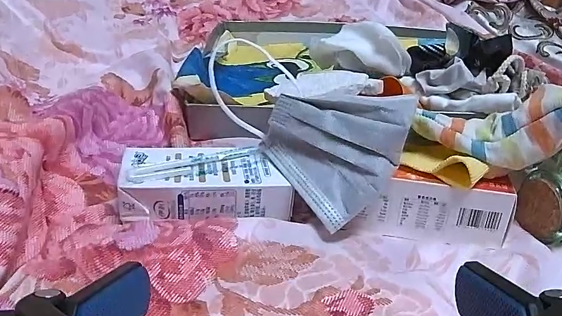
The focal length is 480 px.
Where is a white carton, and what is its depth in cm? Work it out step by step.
Location: (203, 191)
Edge pixels: (117, 182), (288, 182)
Apparent size = 288 − 117 = 171 px
Physical size ≈ 10.7 cm
Distance from the camera = focal length × physical size / apparent size = 480 × 10.7 / 171 = 30.0 cm
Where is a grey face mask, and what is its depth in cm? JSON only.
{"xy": [336, 153], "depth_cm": 28.6}
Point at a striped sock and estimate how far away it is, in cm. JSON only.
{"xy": [507, 131], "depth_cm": 29.2}
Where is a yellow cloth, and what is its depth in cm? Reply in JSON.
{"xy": [443, 169], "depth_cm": 30.0}
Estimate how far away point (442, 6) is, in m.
0.70
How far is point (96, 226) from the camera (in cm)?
25.2
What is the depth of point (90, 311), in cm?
10.2
